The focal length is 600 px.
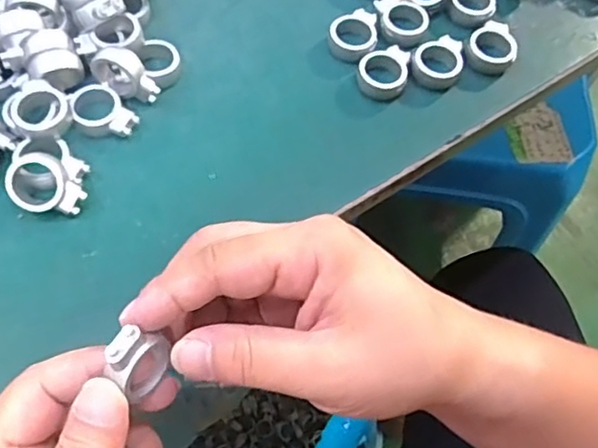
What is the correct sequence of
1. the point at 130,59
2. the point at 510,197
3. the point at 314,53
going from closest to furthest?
1. the point at 130,59
2. the point at 314,53
3. the point at 510,197

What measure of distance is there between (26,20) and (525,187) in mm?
522

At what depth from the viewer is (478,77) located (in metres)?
0.33

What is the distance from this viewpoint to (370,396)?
198 mm

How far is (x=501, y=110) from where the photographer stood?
12.93 inches

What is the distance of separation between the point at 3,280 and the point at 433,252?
91.4 cm

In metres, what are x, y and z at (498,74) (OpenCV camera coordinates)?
(0.109, -0.081, 0.333)

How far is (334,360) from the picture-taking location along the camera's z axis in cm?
19.8

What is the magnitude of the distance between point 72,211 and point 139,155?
43mm

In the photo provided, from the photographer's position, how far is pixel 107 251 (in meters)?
0.27

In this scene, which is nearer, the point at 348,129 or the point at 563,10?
the point at 348,129

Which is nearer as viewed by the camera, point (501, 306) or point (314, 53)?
point (314, 53)

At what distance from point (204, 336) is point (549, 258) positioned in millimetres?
1032

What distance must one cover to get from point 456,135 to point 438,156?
0.62 inches

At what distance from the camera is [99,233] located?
0.27 meters

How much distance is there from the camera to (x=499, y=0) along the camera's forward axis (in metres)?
0.35

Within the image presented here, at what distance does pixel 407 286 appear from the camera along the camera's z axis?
8.27 inches

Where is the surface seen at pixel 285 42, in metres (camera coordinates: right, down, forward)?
(-0.007, -0.100, 0.333)

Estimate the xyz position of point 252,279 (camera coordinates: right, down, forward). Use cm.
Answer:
(-1.6, 1.9, 20.4)

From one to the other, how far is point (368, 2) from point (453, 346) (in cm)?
21.8

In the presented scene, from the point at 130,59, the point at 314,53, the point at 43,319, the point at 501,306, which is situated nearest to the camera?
the point at 43,319

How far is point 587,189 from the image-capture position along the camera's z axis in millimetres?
1156

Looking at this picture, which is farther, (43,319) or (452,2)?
(452,2)
